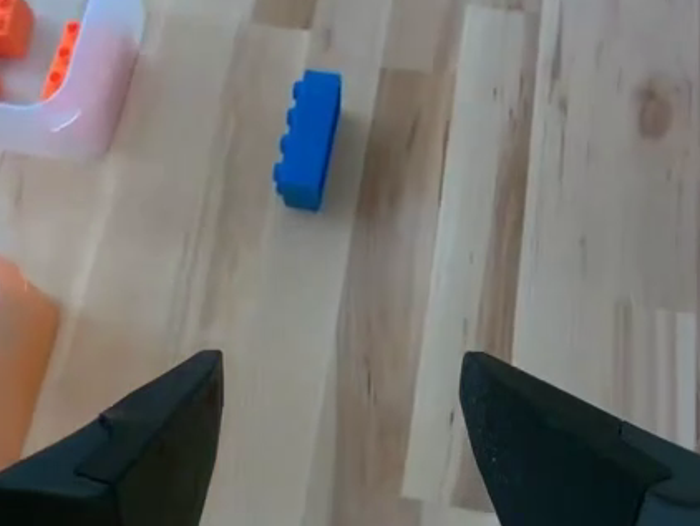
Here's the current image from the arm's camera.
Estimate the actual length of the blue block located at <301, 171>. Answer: It comes to about 7.0 cm.
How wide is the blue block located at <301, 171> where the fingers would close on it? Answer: Best guess: 2.5 cm.
